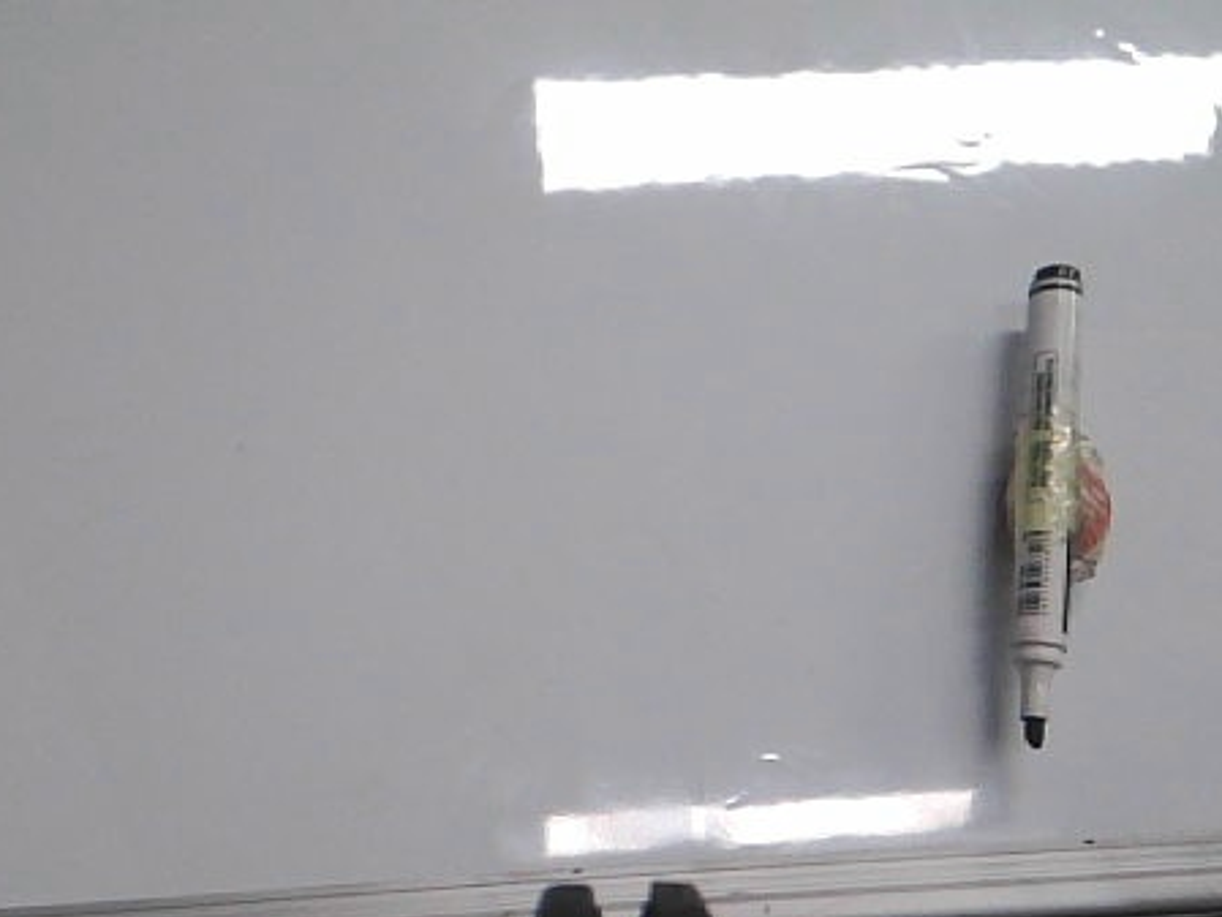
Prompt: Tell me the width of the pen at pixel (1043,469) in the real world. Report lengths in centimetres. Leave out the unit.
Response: 1.6

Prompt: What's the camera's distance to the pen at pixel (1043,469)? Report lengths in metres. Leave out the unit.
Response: 0.358

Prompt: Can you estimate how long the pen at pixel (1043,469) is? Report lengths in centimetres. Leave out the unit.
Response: 13.5

